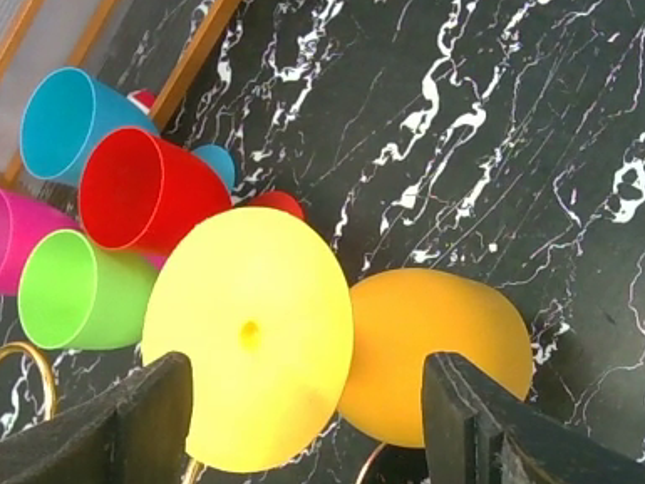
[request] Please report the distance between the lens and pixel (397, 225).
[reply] 51.5 centimeters.
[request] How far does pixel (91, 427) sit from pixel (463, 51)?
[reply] 47.8 centimeters.
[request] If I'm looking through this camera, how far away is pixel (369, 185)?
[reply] 53.6 centimeters.
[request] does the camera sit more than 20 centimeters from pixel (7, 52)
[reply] Yes.
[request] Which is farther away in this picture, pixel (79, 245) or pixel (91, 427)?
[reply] Pixel (79, 245).
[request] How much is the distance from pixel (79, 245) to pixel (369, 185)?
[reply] 22.6 centimeters.
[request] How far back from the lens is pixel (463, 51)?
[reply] 51.6 centimeters.
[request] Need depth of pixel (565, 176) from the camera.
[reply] 45.5 centimeters.
